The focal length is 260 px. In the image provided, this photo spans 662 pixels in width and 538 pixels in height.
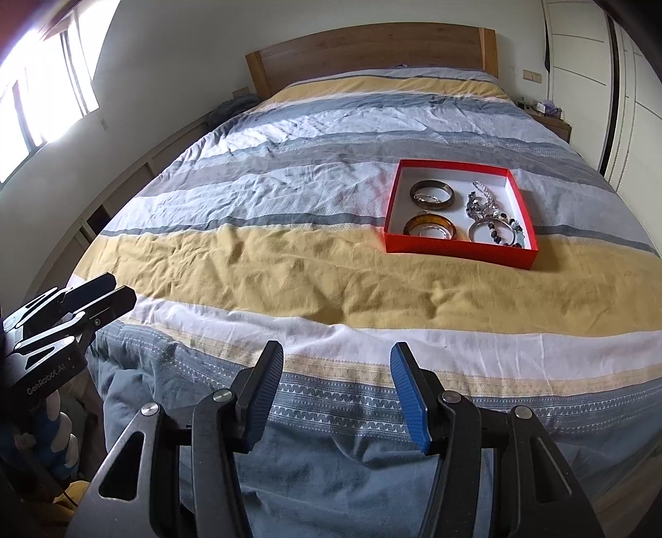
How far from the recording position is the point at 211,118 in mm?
1596

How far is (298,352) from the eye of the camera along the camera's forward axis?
251 millimetres

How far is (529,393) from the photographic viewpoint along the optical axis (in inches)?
6.59

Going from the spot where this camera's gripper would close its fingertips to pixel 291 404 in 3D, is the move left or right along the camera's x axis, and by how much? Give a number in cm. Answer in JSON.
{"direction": "left", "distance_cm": 4.3}

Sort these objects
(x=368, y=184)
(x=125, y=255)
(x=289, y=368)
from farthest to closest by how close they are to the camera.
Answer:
(x=125, y=255), (x=368, y=184), (x=289, y=368)

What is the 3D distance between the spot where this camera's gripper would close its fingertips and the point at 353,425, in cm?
12.0

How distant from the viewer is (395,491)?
0.508ft

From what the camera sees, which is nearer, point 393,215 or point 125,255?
point 393,215

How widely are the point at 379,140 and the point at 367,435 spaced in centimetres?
64.3

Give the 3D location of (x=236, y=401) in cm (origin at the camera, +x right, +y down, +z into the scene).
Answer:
(-3.3, 3.9, 7.2)

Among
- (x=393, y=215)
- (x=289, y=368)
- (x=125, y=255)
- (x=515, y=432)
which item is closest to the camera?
(x=515, y=432)

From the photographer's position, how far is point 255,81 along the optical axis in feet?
4.941

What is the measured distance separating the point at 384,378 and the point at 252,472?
160 millimetres

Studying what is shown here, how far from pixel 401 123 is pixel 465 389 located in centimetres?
76.9

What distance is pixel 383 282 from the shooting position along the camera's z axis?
0.294 m

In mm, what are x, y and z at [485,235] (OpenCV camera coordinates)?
(212, -66, 316)

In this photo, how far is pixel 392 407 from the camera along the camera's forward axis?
0.671 ft

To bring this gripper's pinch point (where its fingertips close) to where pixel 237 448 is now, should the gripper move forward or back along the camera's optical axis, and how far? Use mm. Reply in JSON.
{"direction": "back", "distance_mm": 71}

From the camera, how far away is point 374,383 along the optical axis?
21.8 centimetres

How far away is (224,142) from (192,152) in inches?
6.42

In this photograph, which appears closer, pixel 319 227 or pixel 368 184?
pixel 319 227

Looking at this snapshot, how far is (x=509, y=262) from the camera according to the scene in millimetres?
265

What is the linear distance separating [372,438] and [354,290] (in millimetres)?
165

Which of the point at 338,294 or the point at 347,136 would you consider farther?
the point at 347,136

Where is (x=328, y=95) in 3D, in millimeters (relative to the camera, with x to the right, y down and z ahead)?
(-46, -1059, 1168)

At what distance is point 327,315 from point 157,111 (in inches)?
77.19

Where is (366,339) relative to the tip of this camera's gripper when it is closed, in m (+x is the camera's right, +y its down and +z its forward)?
(0.028, 0.020, 0.116)
